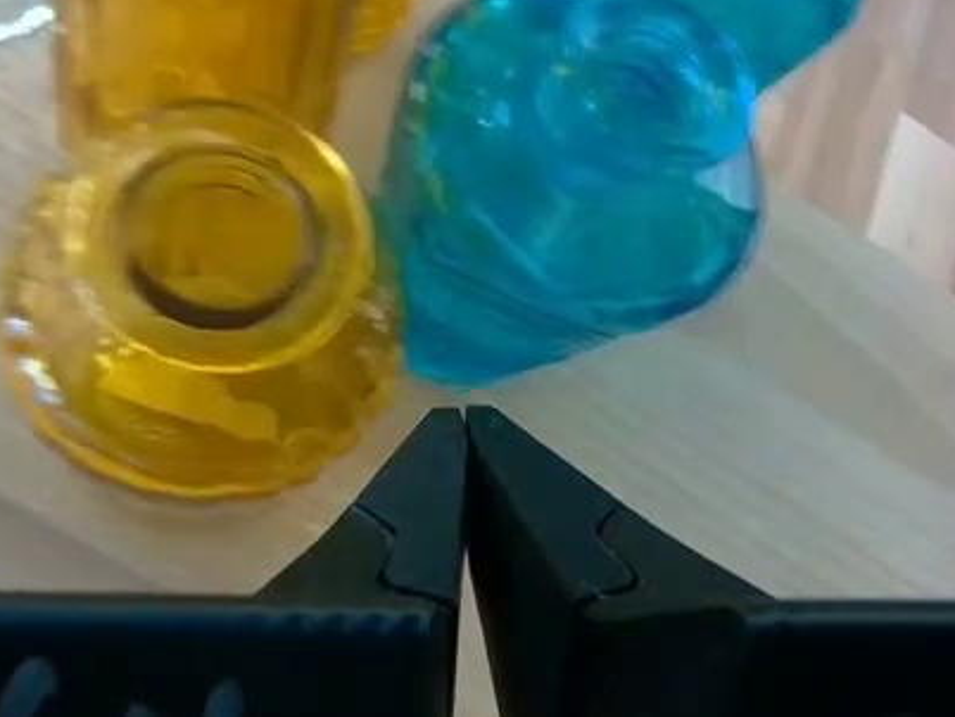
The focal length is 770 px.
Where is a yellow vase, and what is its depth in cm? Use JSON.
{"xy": [195, 307], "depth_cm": 9.3}
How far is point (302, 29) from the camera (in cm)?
13.8
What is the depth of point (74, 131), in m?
0.163
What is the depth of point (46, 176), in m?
0.188
